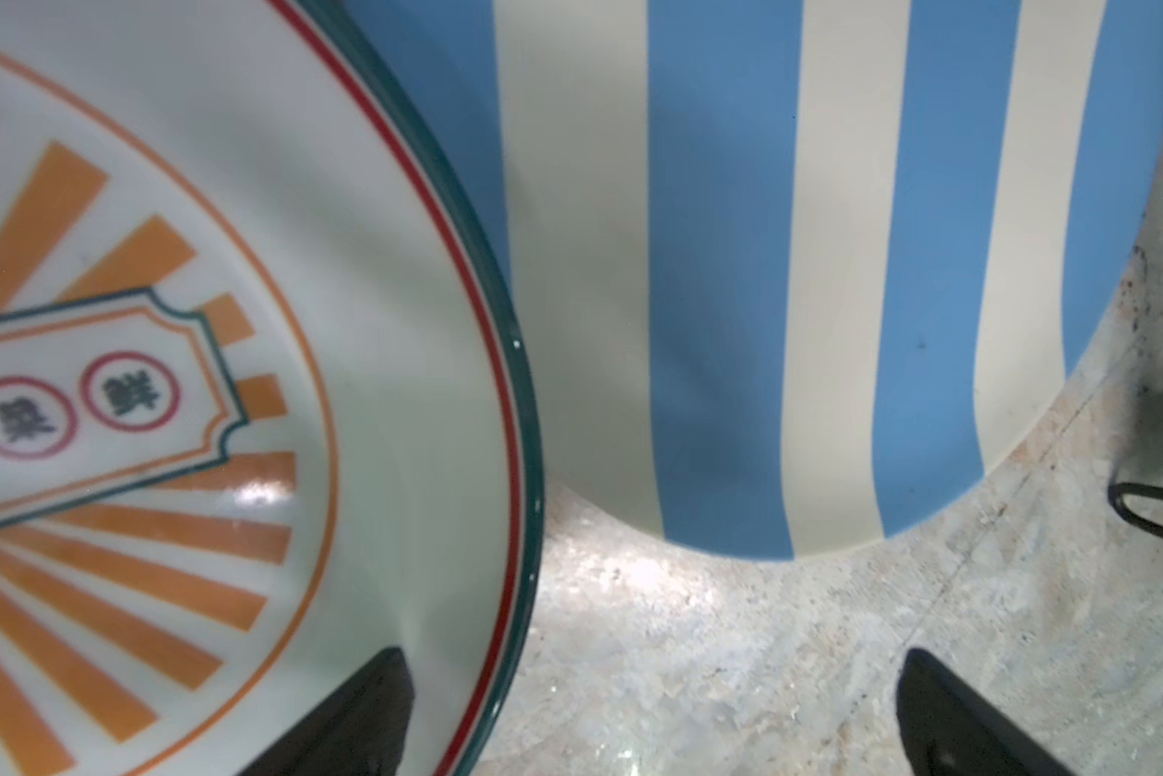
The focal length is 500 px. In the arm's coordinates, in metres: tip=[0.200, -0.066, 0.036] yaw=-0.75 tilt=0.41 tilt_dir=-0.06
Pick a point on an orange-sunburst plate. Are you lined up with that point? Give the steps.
Orange-sunburst plate: at (259, 492)
Spot straight below the gripper: (608, 575)
Gap right in the image: about -0.063 m
Gap up in the image: about 0.034 m
Image right, in the arm's axes = (cos(yaw), sin(yaw)) = (cos(-0.75), sin(-0.75)) = (0.732, -0.682)
Image up, in the arm's axes = (-sin(yaw), cos(yaw)) = (0.682, 0.732)
Move = gap right * image right + gap up * image up = -0.063 * (0.732, -0.682) + 0.034 * (0.682, 0.732) = (-0.023, 0.068) m
Target = tip + move = (0.200, -0.066) + (-0.023, 0.068) = (0.177, 0.002) m
Length of the move = sqrt((-0.023)^2 + 0.068^2) = 0.072 m
Lined up (within 0.02 m)? 0.072 >= 0.02, so no
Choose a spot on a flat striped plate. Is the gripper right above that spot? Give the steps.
Flat striped plate: at (801, 233)
Spot straight below the gripper: (608, 575)
Gap right in the image: about 0.047 m
Gap up in the image: about 0.077 m
Image right, in the arm's axes = (cos(yaw), sin(yaw)) = (cos(-0.75), sin(-0.75)) = (0.732, -0.682)
Image up, in the arm's axes = (-sin(yaw), cos(yaw)) = (0.682, 0.732)
Move = gap right * image right + gap up * image up = 0.047 * (0.732, -0.682) + 0.077 * (0.682, 0.732) = (0.087, 0.024) m
Target = tip + move = (0.200, -0.066) + (0.087, 0.024) = (0.287, -0.042) m
Length of the move = sqrt(0.087^2 + 0.024^2) = 0.090 m
Lined up (within 0.02 m)? 0.090 >= 0.02, so no
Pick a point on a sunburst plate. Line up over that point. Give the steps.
Sunburst plate: at (180, 312)
Spot straight below the gripper: (608, 575)
Gap right in the image: about -0.070 m
Gap up in the image: about 0.063 m
Image right, in the arm's axes = (cos(yaw), sin(yaw)) = (cos(-0.75), sin(-0.75)) = (0.732, -0.682)
Image up, in the arm's axes = (-sin(yaw), cos(yaw)) = (0.682, 0.732)
Move = gap right * image right + gap up * image up = -0.070 * (0.732, -0.682) + 0.063 * (0.682, 0.732) = (-0.008, 0.094) m
Target = tip + move = (0.200, -0.066) + (-0.008, 0.094) = (0.192, 0.028) m
Length of the move = sqrt((-0.008)^2 + 0.094^2) = 0.094 m
Lined up before the move (within 0.02 m)? 0.094 >= 0.02, so no
